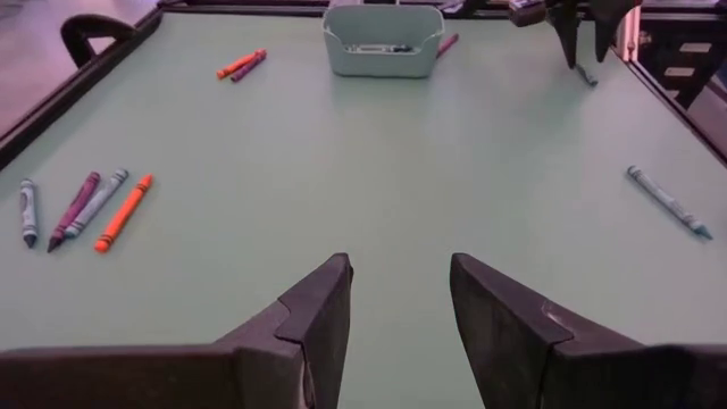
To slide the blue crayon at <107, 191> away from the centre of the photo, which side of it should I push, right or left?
right

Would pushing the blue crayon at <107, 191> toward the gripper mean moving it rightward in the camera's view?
yes

